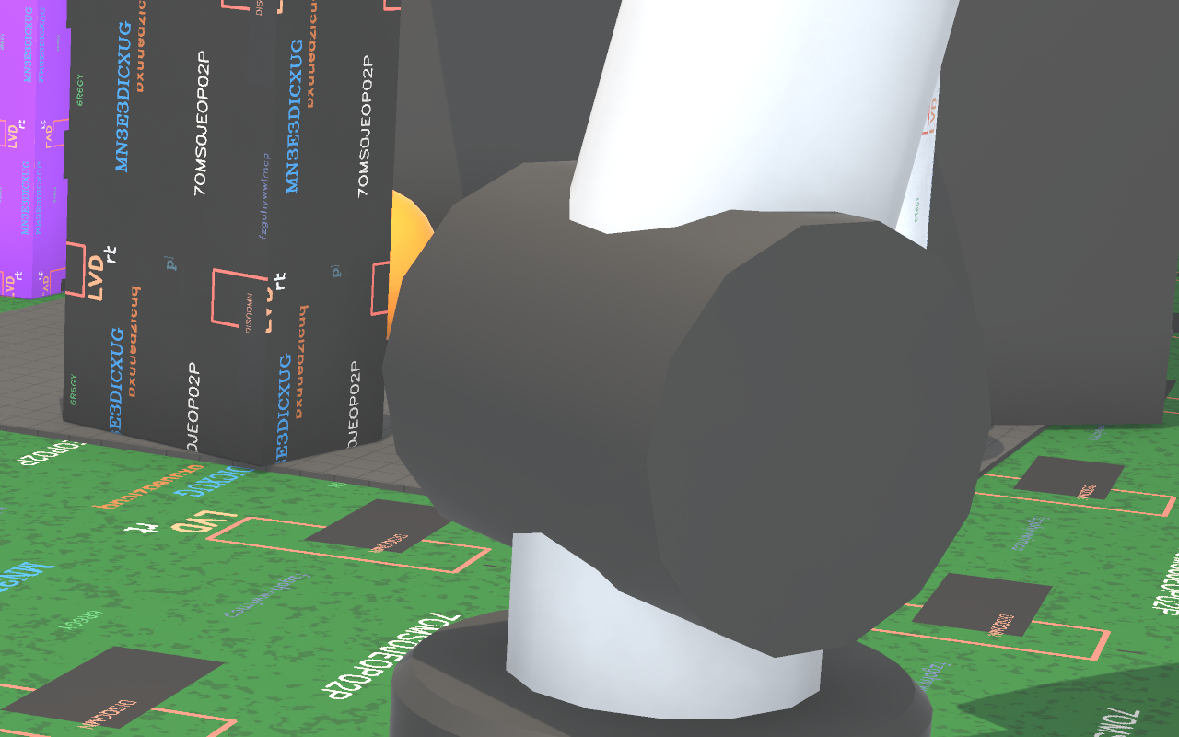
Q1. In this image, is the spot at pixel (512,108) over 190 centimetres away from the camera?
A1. No

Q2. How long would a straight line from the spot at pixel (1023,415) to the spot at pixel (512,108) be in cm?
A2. Roughly 48.5 centimetres

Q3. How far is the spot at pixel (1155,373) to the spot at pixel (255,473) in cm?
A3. Roughly 35.5 centimetres

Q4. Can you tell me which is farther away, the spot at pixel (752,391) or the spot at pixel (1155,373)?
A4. The spot at pixel (1155,373)

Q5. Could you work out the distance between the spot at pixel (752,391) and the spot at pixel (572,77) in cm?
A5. Roughly 94.4 centimetres

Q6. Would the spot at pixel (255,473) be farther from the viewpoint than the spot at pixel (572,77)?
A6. No

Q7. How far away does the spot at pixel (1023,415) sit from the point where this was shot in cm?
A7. Roughly 105.1 centimetres

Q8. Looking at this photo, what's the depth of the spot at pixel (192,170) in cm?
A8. Roughly 91.5 centimetres

